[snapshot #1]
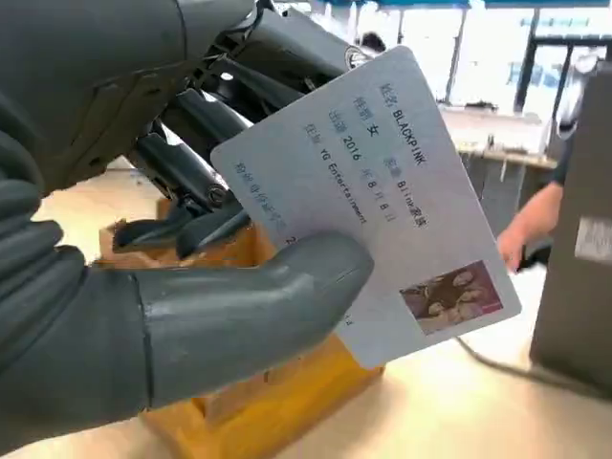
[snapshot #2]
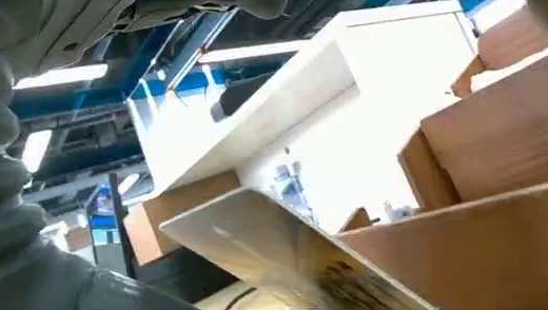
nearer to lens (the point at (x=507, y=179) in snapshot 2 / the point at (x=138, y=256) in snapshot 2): The point at (x=507, y=179) in snapshot 2.
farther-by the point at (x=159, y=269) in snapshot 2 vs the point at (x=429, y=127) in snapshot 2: 29.7 in.
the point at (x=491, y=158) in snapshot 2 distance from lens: 6.1 in.
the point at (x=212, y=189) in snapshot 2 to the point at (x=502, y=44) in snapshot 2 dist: 32.7 in.
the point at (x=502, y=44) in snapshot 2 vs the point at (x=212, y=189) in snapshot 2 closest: The point at (x=502, y=44) in snapshot 2.
